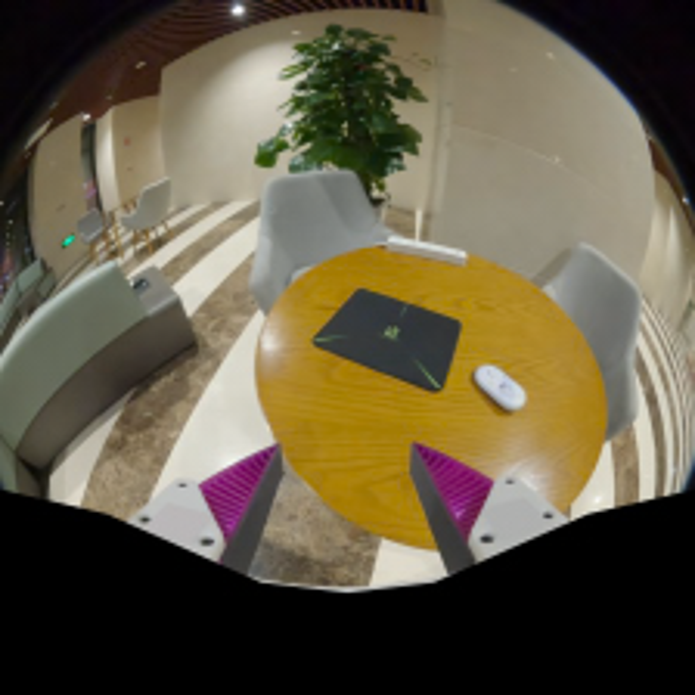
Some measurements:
Operator: Along the viewing direction, how far away is the spot at (560, 466)?
Robot: 306 mm
Operator: What distance separates the round wooden table at pixel (373, 435) from the spot at (311, 203)?
Robot: 1156 mm
Operator: Can you see the table stand pale grey chairs? (Y/N)
Robot: Y
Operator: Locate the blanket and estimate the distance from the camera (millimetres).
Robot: can't see any blanket
